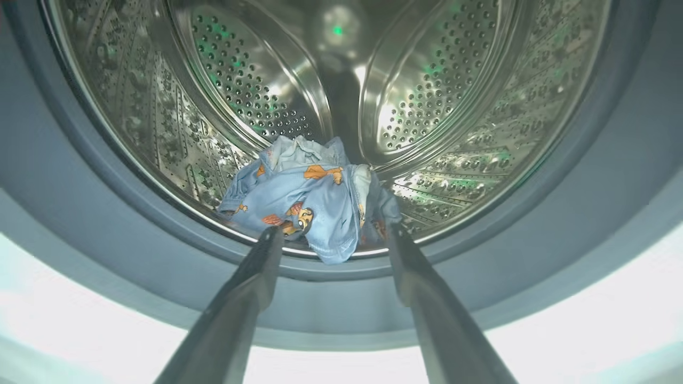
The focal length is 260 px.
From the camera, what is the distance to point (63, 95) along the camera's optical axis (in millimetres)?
149

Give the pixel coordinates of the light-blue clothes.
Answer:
[315,198]

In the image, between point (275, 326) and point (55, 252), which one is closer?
point (55, 252)

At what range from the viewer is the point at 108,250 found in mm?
144

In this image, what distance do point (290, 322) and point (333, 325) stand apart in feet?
0.092

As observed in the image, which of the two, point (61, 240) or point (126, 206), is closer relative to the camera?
point (61, 240)

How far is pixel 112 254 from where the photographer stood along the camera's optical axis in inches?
5.70

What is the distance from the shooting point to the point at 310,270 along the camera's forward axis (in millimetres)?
195

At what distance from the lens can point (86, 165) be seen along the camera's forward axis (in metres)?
0.157

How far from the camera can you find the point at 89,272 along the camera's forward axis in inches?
5.05

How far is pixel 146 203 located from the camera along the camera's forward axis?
0.188 metres

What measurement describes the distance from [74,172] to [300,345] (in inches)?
6.71

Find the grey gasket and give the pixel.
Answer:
(613, 213)

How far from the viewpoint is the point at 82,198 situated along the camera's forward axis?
145 mm

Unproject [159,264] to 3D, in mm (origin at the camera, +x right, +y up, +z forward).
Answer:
(-118, -52, 164)

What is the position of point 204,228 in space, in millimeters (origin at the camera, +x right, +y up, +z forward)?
(-106, -33, 199)

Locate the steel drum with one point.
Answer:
(427, 106)

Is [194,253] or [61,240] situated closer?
[61,240]

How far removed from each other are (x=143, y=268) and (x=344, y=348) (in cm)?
13.3
